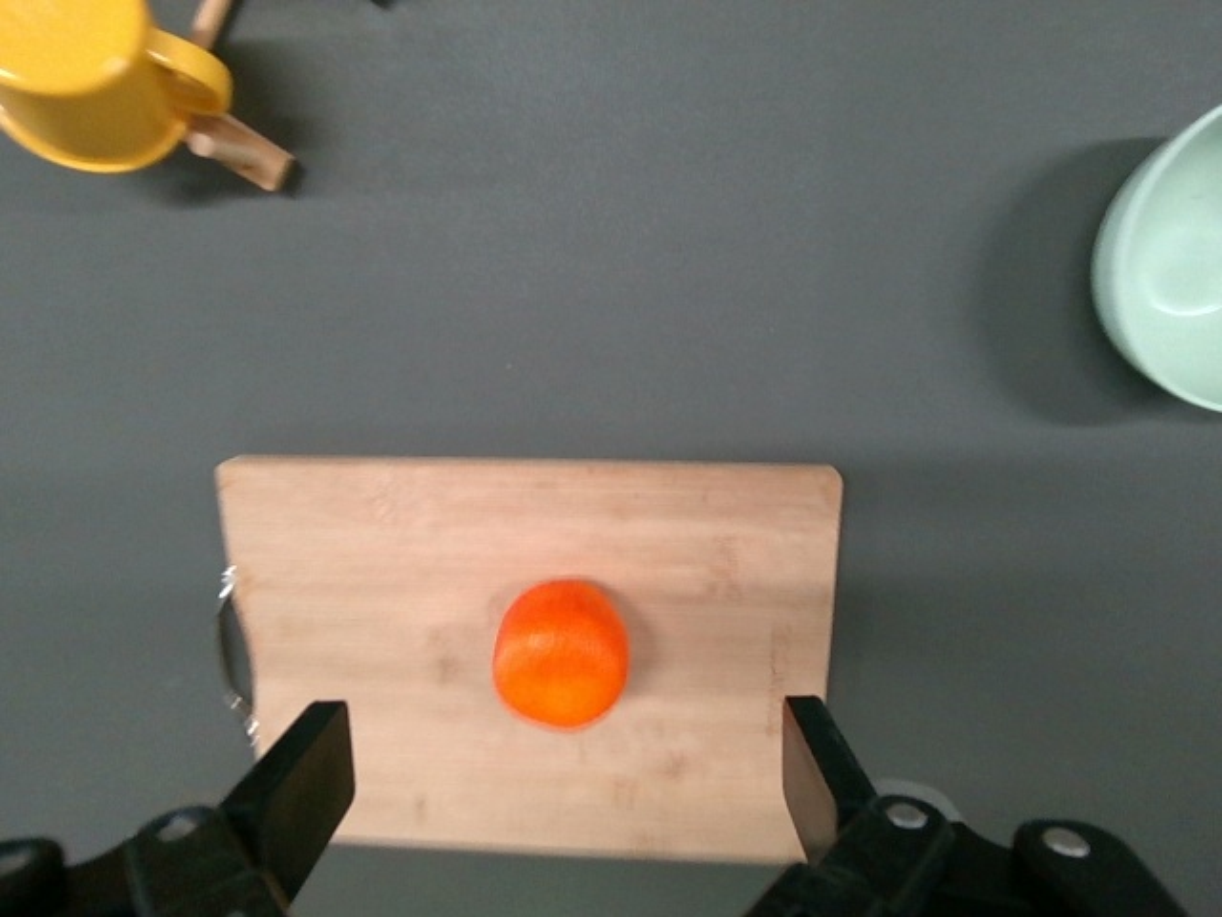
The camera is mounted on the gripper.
- the cutting board width: 32.7 cm.
